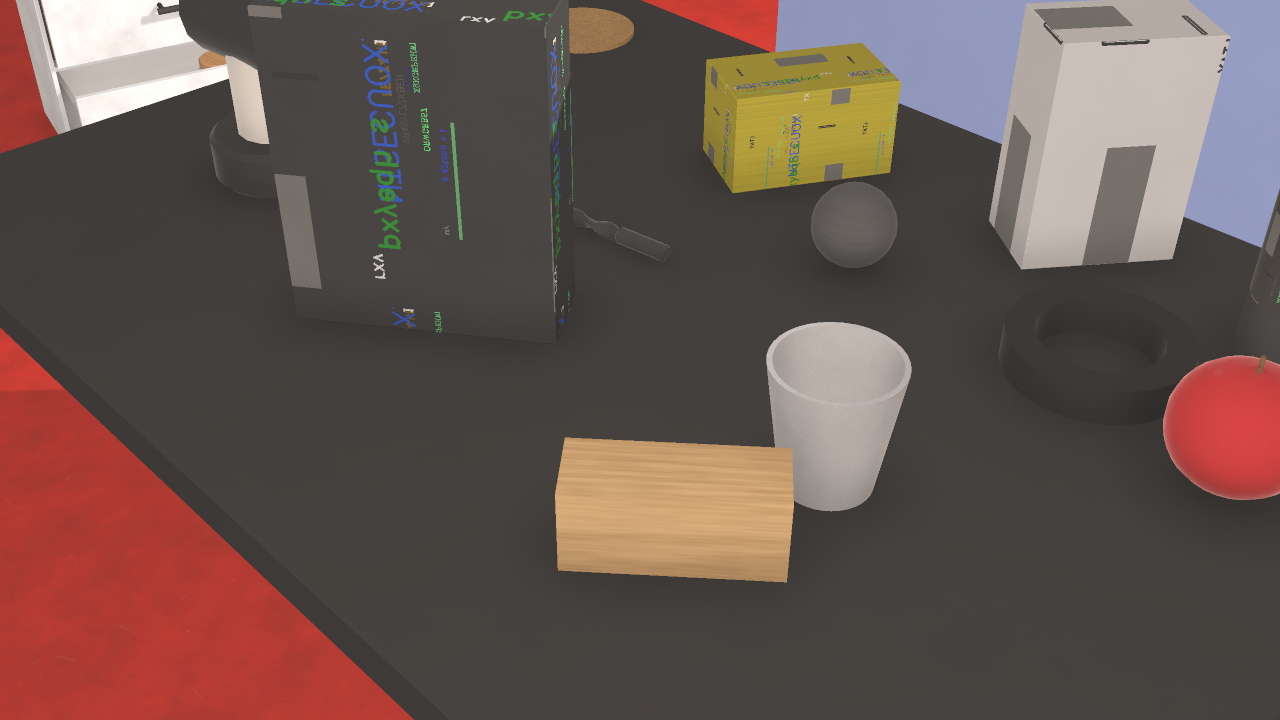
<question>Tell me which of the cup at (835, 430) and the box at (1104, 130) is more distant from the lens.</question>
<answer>the box</answer>
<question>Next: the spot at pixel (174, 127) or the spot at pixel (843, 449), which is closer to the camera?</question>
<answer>the spot at pixel (843, 449)</answer>
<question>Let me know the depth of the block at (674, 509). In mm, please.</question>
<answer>around 690 mm</answer>
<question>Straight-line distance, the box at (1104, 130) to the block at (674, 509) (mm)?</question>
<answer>around 408 mm</answer>
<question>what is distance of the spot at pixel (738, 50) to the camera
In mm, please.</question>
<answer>around 1244 mm</answer>
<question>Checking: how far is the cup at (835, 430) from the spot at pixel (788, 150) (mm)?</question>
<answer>around 364 mm</answer>
